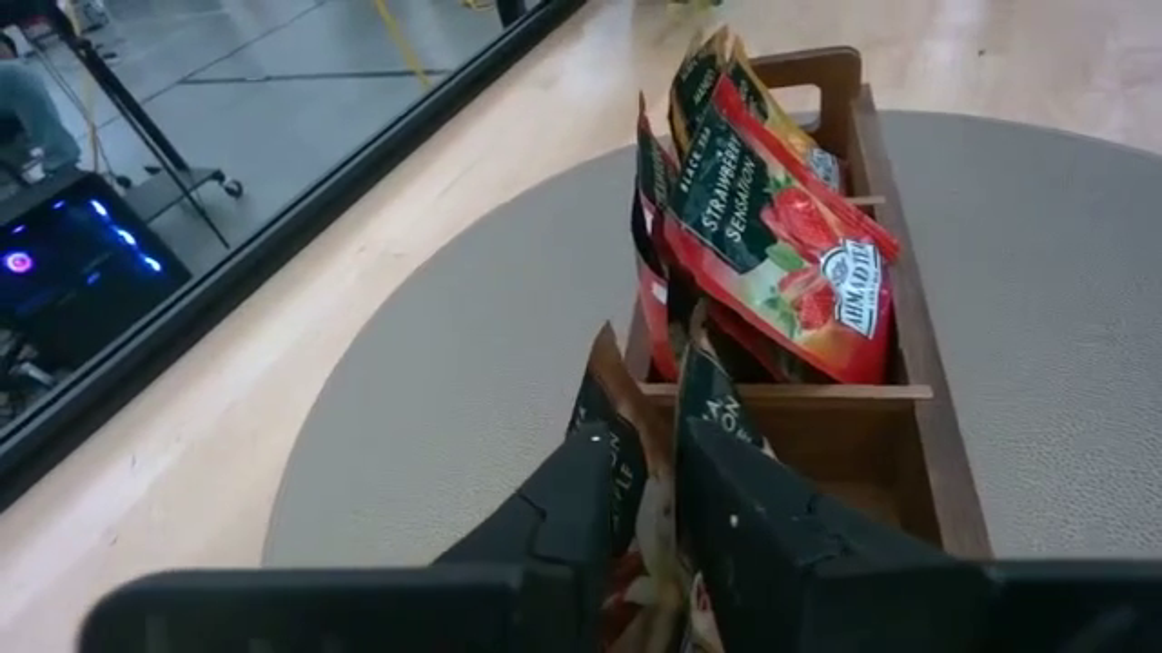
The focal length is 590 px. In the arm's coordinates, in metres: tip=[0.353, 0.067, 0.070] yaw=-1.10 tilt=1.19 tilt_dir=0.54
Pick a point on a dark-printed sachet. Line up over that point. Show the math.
Dark-printed sachet: pixel (699, 392)
Where the gripper would land: (655, 502)
Offset right in the picture ≈ 0.013 m
Offset up in the picture ≈ 0.005 m
Picture right, in the arm's axes = (cos(yaw), sin(yaw)) = (cos(-1.10), sin(-1.10)) = (0.454, -0.891)
Picture up, in the arm's axes = (-sin(yaw), cos(yaw)) = (0.891, 0.454)
Move = offset right · picture right + offset up · picture up = 0.013 · (0.454, -0.891) + 0.005 · (0.891, 0.454) = (0.010, -0.009) m
Goal = tip + move = (0.353, 0.067) + (0.010, -0.009) = (0.363, 0.058) m
Distance to move = √(0.010² + (-0.009)²) = 0.013 m
Lined up already (within 0.02 m)? 0.013 < 0.02, so yes
